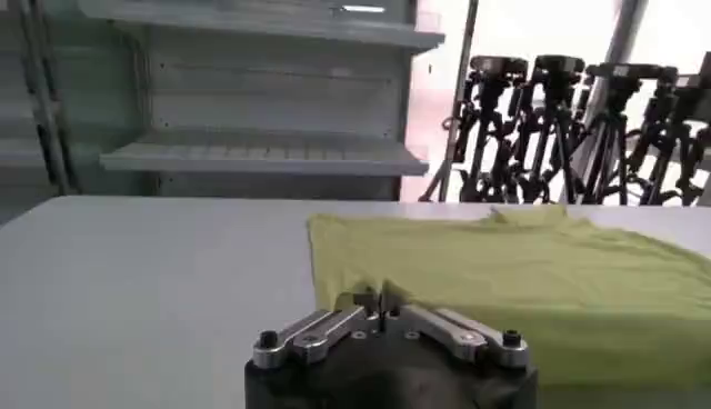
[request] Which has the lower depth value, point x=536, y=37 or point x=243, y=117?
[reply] Point x=243, y=117
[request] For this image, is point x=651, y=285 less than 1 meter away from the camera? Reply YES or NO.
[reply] YES
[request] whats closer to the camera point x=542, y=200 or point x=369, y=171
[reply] Point x=369, y=171
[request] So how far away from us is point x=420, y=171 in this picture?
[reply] 1.116 meters
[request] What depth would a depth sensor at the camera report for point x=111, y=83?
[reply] 1.035 meters
